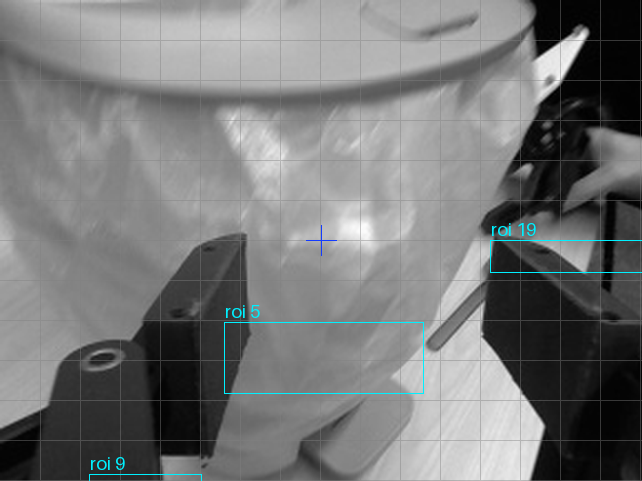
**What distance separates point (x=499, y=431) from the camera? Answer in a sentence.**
The camera sees point (x=499, y=431) at a depth of 12 inches.

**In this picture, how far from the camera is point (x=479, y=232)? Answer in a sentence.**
The depth at point (x=479, y=232) is 18 inches.

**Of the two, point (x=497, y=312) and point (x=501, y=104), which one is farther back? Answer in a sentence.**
Comparing point (x=497, y=312) with point (x=501, y=104), the object at greater depth is point (x=501, y=104).

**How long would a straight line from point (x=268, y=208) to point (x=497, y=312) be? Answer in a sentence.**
A string stretched from point (x=268, y=208) to point (x=497, y=312) would measure 2 inches.

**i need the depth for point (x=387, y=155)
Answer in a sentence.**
The z-distance from the camera to point (x=387, y=155) is 5 inches.

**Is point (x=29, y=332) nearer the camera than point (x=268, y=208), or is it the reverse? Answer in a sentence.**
Of point (x=29, y=332) and point (x=268, y=208), the one in front from the camera's view is point (x=268, y=208).

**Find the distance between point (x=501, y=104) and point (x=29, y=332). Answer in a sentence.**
The real-world distance between point (x=501, y=104) and point (x=29, y=332) is approximately 14 inches.

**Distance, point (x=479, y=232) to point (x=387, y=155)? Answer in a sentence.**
The direct distance between point (x=479, y=232) and point (x=387, y=155) works out to 14 inches.

